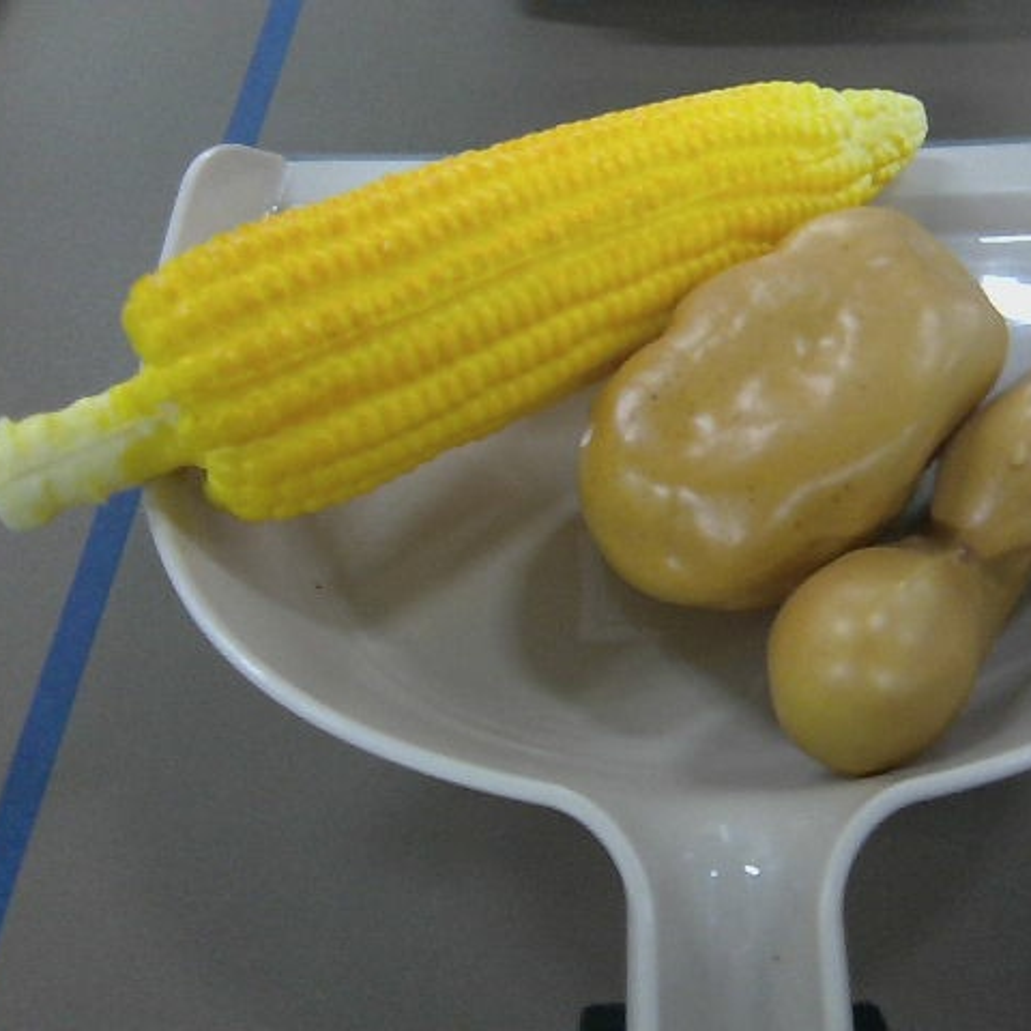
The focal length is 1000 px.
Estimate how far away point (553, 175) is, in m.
0.180
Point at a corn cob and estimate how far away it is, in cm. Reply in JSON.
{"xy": [355, 334], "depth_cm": 16.8}
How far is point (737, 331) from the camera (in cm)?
17.8
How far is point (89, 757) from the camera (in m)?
0.229
